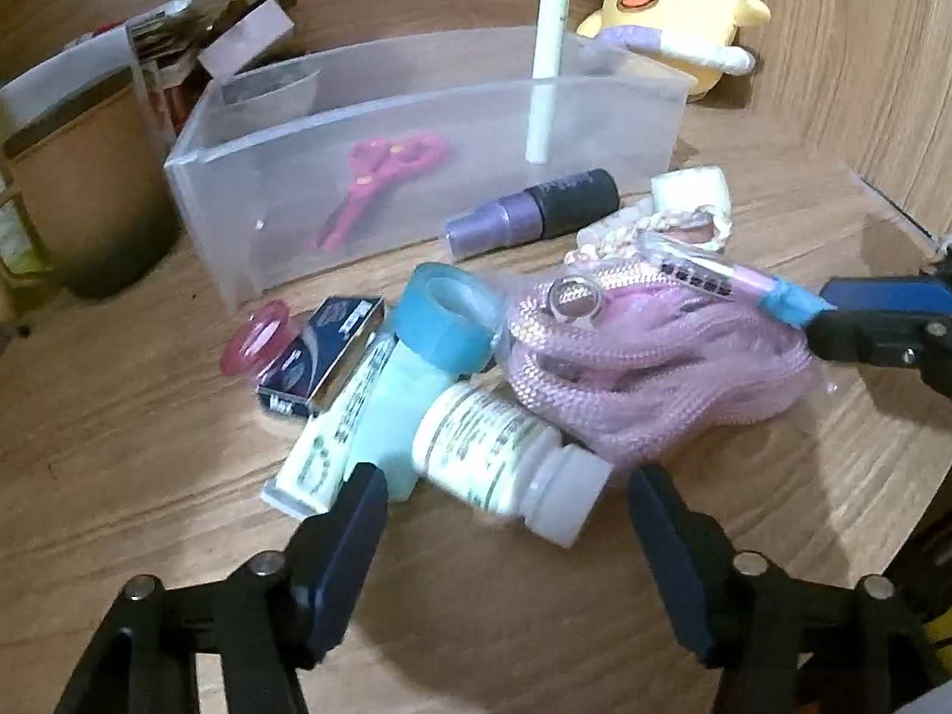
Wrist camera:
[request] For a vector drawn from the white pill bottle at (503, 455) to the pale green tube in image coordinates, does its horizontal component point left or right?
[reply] left
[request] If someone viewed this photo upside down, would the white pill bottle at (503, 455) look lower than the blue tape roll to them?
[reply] no
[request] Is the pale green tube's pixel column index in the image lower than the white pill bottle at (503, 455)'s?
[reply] yes
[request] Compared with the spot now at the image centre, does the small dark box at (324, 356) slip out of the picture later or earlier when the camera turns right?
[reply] earlier
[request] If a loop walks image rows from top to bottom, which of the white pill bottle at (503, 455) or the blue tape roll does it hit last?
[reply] the white pill bottle
